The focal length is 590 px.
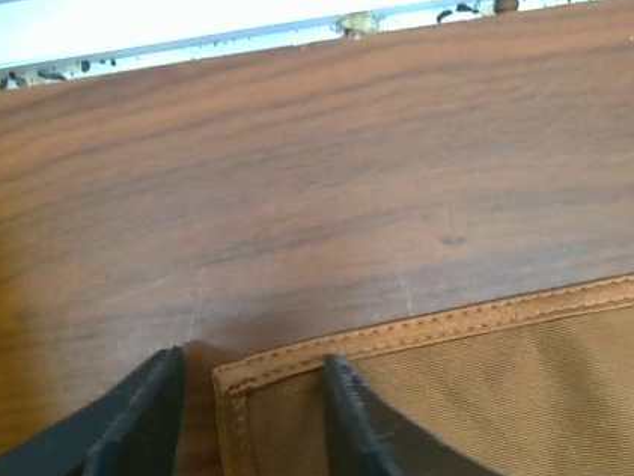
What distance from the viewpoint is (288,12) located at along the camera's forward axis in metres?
0.17

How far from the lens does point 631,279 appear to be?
154mm

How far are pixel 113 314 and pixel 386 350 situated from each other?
0.07m

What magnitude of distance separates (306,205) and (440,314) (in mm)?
45

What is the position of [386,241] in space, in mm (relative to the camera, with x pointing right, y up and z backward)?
(18, -1, -156)

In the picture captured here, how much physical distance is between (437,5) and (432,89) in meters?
0.03

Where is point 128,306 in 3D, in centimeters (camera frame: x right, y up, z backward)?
(-5.1, -1.8, -15.4)

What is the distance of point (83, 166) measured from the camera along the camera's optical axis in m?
0.16

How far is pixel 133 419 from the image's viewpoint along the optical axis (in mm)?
95

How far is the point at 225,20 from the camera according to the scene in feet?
0.57

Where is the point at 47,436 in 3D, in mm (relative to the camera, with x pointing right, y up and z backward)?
(-42, -31, -87)

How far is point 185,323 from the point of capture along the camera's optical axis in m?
0.15

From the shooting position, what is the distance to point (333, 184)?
158 millimetres

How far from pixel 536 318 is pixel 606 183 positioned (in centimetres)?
4.0

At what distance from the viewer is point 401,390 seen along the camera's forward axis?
0.493 ft

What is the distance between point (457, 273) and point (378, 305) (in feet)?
0.07

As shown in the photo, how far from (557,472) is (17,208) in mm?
159

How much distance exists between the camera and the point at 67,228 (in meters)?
0.16
